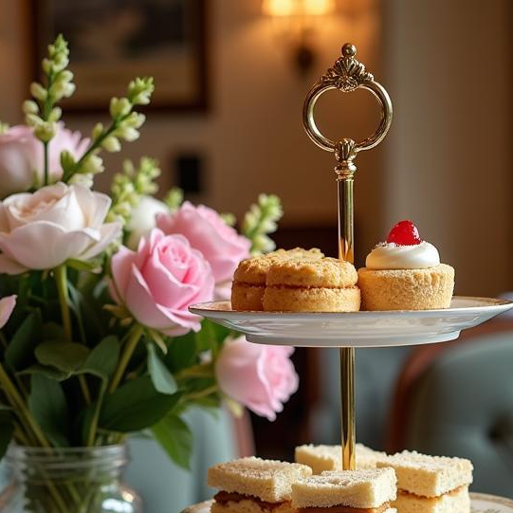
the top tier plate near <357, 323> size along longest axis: 17.2 centimeters.
